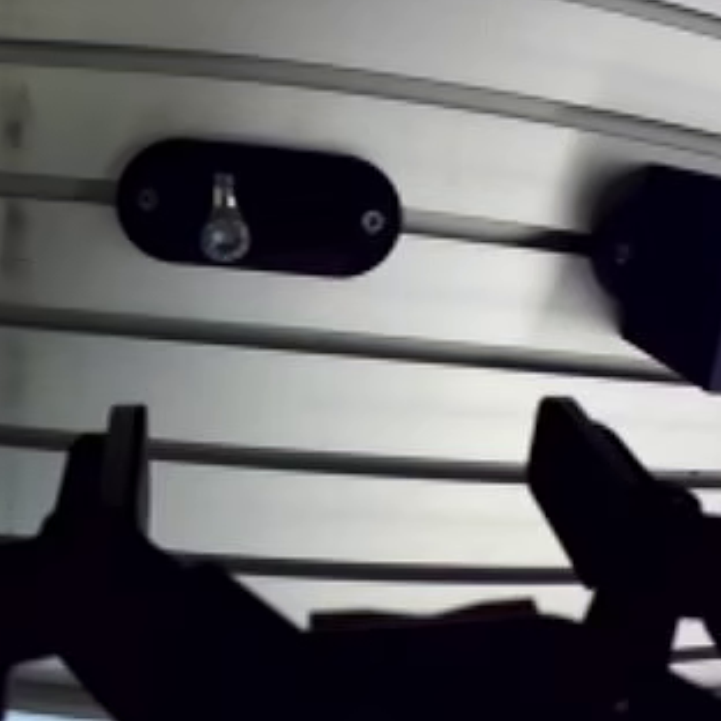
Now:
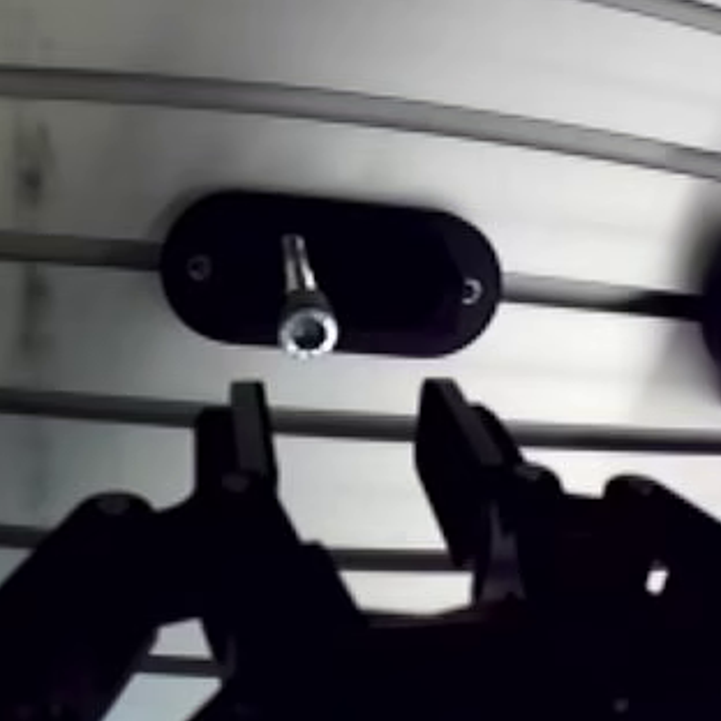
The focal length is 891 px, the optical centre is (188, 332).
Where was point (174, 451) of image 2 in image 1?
[127, 359]
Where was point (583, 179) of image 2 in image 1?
[478, 131]
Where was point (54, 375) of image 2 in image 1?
[30, 292]
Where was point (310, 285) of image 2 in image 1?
[234, 209]
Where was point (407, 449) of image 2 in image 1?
[329, 361]
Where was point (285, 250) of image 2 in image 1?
[216, 186]
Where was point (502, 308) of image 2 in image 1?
[403, 238]
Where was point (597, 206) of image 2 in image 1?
[491, 155]
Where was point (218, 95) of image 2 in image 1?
[167, 62]
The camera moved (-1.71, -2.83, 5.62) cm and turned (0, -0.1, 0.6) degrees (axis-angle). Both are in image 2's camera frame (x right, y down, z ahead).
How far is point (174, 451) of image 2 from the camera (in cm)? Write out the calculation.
Same point in image 1: (127, 359)
Lens distortion: small
Without the rotation = (127, 359) rotated by (0, 0.1, -0.6) degrees = (129, 360)
Shift in y = 360 − 451 = -91 px
Pixels from centre = 360 − 332 = 28 px
Depth = (focal length × move down − pixels from centre × move ahead) ÷ shift = (891 × (-2.83) − 28 × 5.62) ÷ (-91) = (-2521.53 − 157.36) ÷ (-91) = -2678.89 ÷ (-91) = 29.4 cm
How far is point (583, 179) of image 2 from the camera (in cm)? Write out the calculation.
Same point in image 1: (478, 131)
Lens distortion: too large to triangulate
Estimated depth ≈ 26.2 cm
